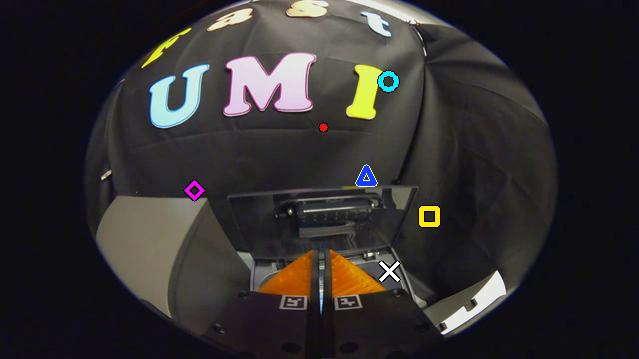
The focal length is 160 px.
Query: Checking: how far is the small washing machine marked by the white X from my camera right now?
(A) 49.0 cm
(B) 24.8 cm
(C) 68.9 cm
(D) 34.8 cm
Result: (D)
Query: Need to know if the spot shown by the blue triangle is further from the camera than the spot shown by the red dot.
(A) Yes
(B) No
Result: (A)
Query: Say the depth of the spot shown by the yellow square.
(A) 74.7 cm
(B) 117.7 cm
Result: (A)
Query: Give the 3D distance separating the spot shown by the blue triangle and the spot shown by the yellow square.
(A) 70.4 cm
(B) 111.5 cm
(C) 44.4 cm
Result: (C)
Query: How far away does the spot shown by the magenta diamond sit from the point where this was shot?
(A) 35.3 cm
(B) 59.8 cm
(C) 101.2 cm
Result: (B)
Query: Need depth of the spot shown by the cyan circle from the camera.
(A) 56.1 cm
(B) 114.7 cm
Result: (A)
